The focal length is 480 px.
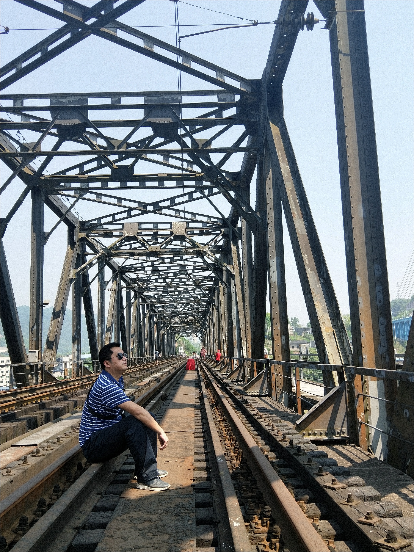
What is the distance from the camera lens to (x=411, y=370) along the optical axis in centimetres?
362

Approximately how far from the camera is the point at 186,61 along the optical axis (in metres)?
10.5

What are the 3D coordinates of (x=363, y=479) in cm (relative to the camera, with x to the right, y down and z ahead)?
(109, 142, 331)

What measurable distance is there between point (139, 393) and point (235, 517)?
27.5 feet

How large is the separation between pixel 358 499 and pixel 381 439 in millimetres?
1720

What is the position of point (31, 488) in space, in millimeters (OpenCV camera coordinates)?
(-1212, 1468, 3291)

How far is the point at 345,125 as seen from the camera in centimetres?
522

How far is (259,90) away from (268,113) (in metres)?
1.40

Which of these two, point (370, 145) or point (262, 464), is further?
point (370, 145)

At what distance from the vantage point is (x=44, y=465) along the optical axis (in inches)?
170

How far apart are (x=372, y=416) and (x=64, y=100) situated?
1035cm

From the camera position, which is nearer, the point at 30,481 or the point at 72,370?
the point at 30,481

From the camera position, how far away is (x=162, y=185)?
49.9 feet

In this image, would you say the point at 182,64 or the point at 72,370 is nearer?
the point at 182,64

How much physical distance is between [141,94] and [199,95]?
1.41m

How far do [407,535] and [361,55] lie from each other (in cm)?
488

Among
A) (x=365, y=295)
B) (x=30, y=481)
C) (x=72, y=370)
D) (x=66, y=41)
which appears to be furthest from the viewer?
(x=72, y=370)

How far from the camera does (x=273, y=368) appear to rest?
9.68 m

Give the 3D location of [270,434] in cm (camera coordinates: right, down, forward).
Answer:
(68, 171, 512)

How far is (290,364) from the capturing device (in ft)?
22.9

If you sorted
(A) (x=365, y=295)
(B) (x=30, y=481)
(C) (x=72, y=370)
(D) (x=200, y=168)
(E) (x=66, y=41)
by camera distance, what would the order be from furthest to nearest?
(C) (x=72, y=370), (D) (x=200, y=168), (E) (x=66, y=41), (A) (x=365, y=295), (B) (x=30, y=481)

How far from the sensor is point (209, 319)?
54.1 meters

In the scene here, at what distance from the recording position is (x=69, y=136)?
40.0 feet
